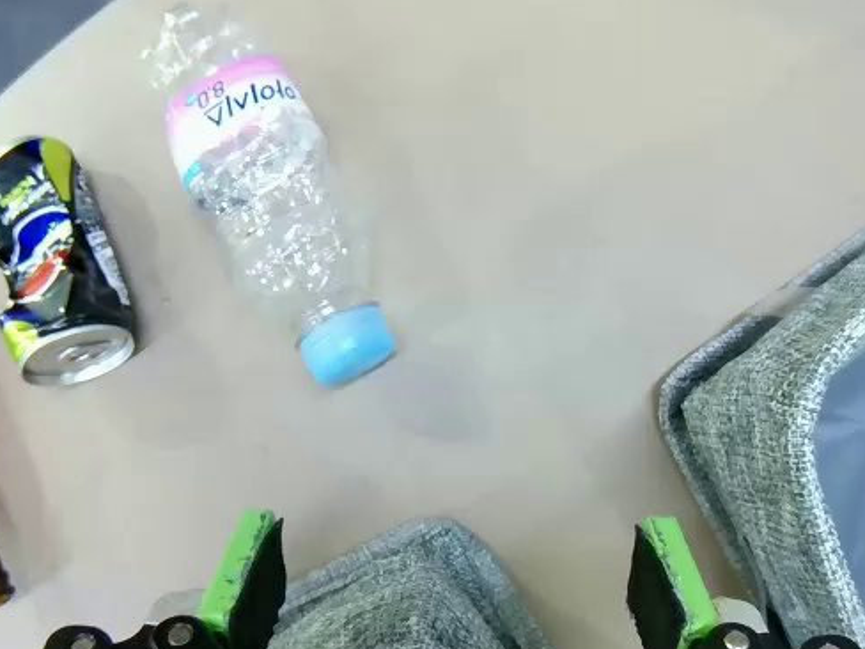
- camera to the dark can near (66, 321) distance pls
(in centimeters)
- Maybe 22.5 cm.
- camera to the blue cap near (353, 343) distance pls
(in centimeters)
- Maybe 22.1 cm.
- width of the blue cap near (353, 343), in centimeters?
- Looks like 3.1 cm.
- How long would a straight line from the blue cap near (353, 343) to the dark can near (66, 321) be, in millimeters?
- It comes to 115 mm.
